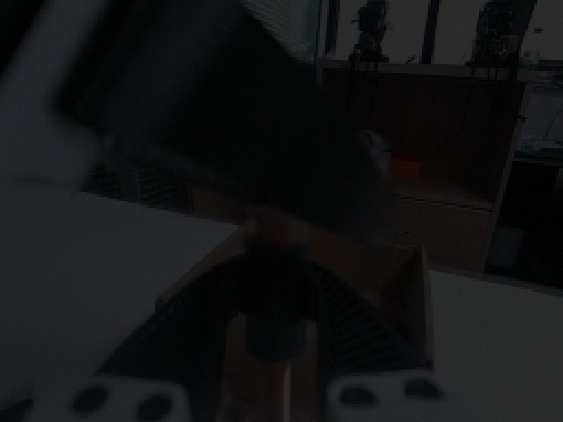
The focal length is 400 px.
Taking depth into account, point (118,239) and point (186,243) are 0.07 metres apart.
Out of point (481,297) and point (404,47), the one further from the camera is point (404,47).
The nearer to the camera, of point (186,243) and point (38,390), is point (38,390).
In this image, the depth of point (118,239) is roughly 0.40 metres.
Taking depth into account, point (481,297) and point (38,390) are 0.32 metres apart.
